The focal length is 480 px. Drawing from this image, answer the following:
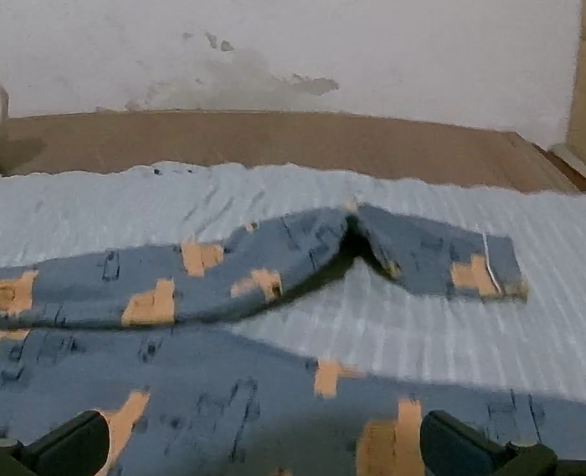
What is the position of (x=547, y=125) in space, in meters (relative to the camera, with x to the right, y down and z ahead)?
(0.846, -0.393, 1.415)

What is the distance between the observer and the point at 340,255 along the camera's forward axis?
502 millimetres

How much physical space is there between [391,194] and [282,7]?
1.006m

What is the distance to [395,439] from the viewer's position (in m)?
0.274

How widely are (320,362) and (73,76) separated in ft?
5.296

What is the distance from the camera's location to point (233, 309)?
38.5 cm

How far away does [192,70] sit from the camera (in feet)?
4.964

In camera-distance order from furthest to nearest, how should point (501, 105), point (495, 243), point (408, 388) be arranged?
point (501, 105) > point (495, 243) > point (408, 388)

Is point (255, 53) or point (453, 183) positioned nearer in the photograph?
point (453, 183)

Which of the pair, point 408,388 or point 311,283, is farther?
point 311,283

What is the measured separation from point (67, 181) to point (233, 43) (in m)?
0.914

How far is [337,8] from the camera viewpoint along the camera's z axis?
4.501ft

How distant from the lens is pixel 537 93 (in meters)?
1.377

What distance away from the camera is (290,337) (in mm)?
381

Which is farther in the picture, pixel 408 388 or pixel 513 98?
pixel 513 98

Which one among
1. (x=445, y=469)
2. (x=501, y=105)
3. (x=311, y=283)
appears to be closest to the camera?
(x=445, y=469)

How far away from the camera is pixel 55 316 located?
35.9cm

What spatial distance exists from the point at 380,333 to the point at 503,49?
1.314m

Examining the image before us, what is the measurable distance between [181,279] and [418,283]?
224 mm

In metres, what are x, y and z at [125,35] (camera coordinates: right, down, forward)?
(-0.556, -0.710, 1.476)

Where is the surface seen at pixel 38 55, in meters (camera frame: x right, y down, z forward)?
(-0.930, -0.715, 1.531)

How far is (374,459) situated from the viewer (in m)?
0.260

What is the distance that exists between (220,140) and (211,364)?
91.6 cm
